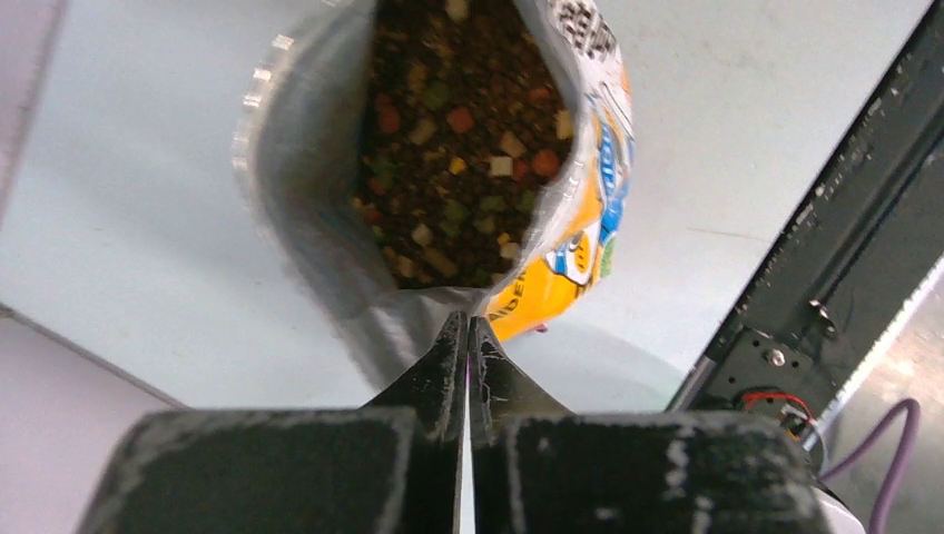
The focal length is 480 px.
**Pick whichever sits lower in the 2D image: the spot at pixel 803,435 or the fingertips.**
The spot at pixel 803,435.

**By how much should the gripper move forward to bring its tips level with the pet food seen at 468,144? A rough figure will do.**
Around 7 in.

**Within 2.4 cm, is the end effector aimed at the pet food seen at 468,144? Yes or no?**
No.

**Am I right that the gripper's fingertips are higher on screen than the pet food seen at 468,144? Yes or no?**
No.

